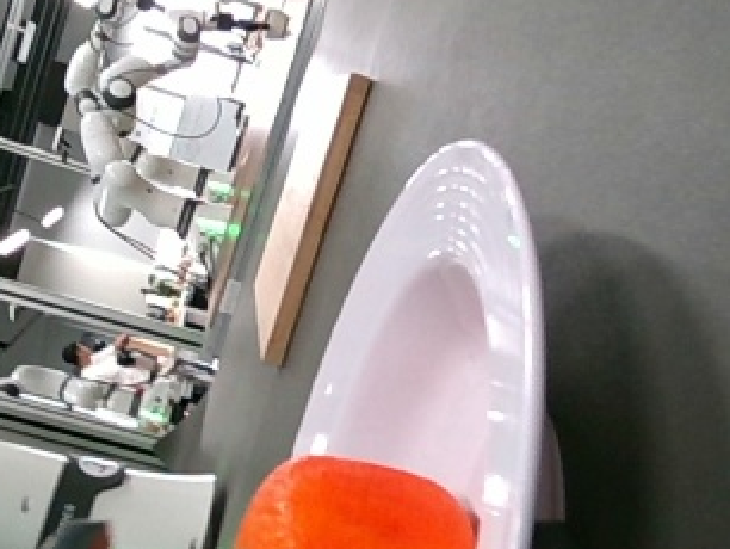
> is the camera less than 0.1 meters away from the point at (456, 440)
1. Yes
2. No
2
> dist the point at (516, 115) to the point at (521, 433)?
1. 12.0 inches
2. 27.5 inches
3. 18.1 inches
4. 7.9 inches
4
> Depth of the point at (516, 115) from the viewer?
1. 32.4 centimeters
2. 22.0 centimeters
1
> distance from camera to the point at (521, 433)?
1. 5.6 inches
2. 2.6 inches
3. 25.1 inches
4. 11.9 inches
1
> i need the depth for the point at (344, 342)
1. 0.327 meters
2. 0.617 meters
1
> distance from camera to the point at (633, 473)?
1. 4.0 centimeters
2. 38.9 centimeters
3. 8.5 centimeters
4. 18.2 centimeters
4
